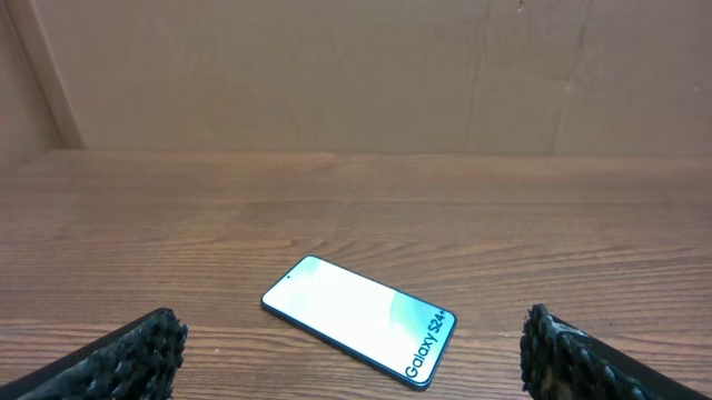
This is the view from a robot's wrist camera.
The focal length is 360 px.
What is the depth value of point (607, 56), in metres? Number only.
0.541
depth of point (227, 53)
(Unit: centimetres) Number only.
55.2
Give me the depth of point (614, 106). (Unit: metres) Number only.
0.576
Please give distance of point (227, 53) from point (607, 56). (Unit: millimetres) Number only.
578
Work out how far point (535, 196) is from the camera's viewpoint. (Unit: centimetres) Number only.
49.3
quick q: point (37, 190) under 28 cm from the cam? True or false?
False.
